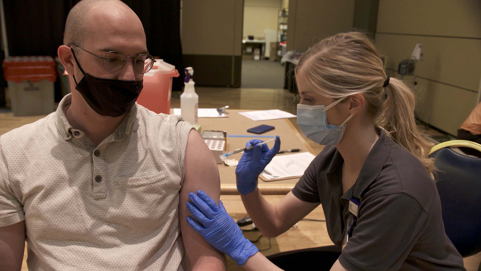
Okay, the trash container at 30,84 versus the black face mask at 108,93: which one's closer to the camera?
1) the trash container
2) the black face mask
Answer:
2
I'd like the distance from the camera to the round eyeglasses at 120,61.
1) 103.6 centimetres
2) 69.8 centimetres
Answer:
1
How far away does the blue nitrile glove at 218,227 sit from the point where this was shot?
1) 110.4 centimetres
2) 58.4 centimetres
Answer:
1
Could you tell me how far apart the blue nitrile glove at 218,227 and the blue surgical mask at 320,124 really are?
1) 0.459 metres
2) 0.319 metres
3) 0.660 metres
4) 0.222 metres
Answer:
2
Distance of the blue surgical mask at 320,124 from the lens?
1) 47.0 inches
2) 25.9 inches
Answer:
1
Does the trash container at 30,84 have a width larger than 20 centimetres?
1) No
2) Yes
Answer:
2
